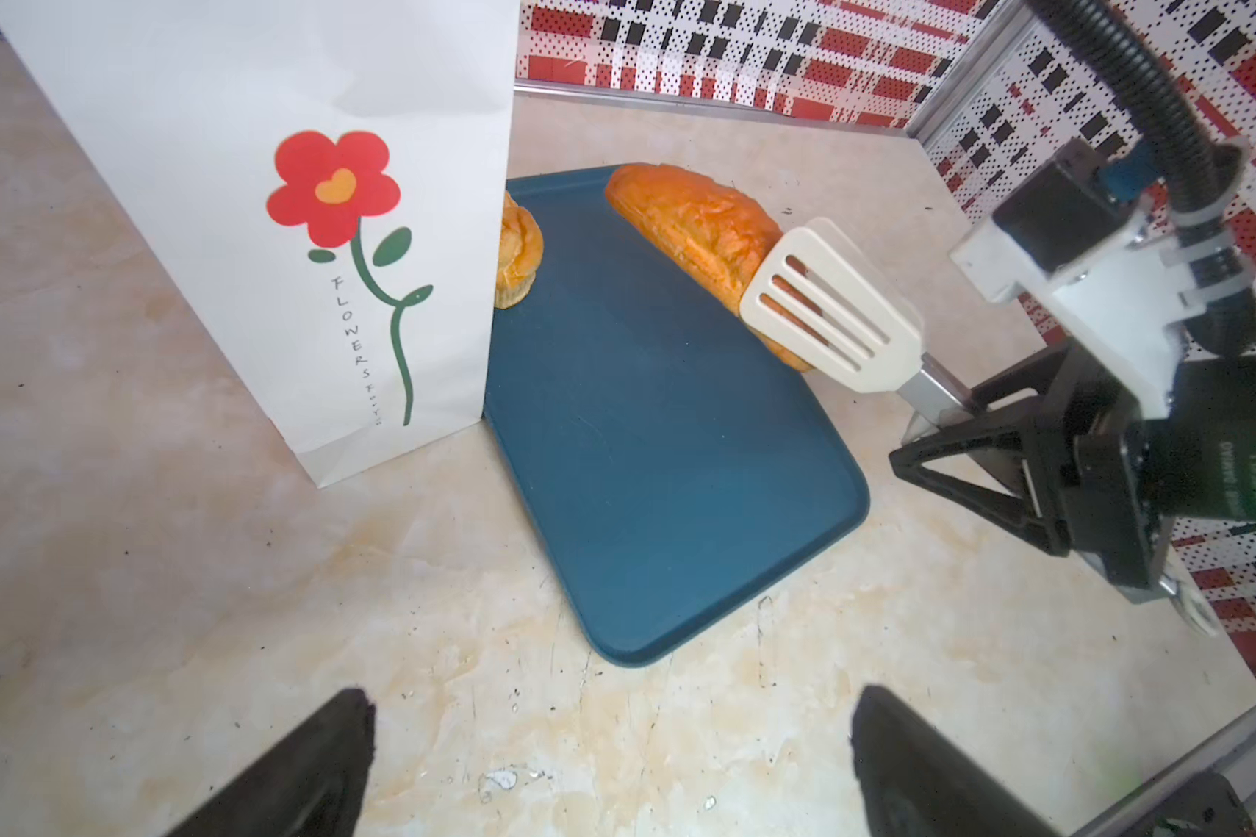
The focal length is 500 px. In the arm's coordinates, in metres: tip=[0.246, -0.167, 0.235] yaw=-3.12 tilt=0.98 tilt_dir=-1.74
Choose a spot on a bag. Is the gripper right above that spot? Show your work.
Bag: at (262, 228)
Spot straight below the gripper: (505, 721)
Error right in the picture ≈ -0.101 m
Error up in the picture ≈ 0.126 m
Picture right, in the arm's axes = (cos(yaw), sin(yaw)) = (cos(-3.12), sin(-3.12)) = (-1.000, -0.022)
Picture up, in the arm's axes = (-sin(yaw), cos(yaw)) = (0.022, -1.000)
Move = error right × picture right + error up × picture up = -0.101 × (-1.000, -0.022) + 0.126 × (0.022, -1.000) = (0.104, -0.124) m
New position = tip + move = (0.246, -0.167) + (0.104, -0.124) = (0.350, -0.291) m
Length of the move = √(0.104² + (-0.124)²) = 0.162 m
Lined up (within 0.02 m)? 0.162 ≥ 0.02, so no
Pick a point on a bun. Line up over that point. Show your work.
Bun: at (518, 248)
Spot straight below the gripper: (505, 721)
Error right in the picture ≈ -0.021 m, after correcting for the viewing angle (in raw pixels, the point is right of the landing spot)
Error up in the picture ≈ 0.288 m
Picture right, in the arm's axes = (cos(yaw), sin(yaw)) = (cos(-3.12), sin(-3.12)) = (-1.000, -0.022)
Picture up, in the arm's axes = (-sin(yaw), cos(yaw)) = (0.022, -1.000)
Move = error right × picture right + error up × picture up = -0.021 × (-1.000, -0.022) + 0.288 × (0.022, -1.000) = (0.027, -0.288) m
New position = tip + move = (0.246, -0.167) + (0.027, -0.288) = (0.273, -0.455) m
Length of the move = √(0.027² + (-0.288)²) = 0.289 m
Lined up already (within 0.02 m)? 0.289 ≥ 0.02, so no
